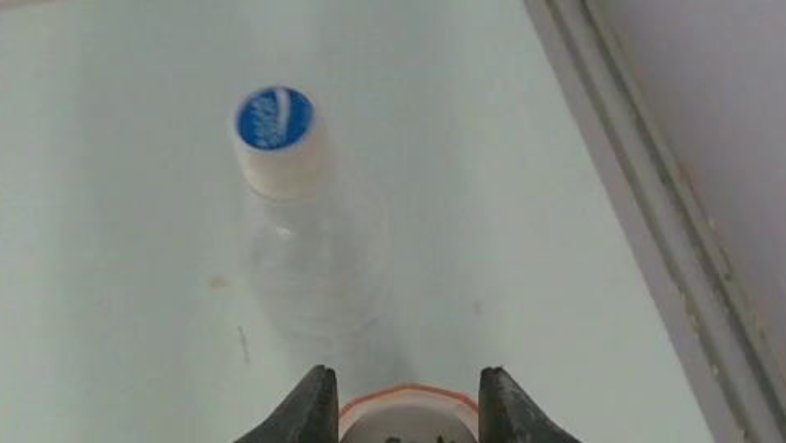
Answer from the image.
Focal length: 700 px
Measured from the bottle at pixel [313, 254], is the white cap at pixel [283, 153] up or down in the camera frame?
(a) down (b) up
(b)
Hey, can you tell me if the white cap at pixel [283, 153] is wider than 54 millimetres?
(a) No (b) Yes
(a)
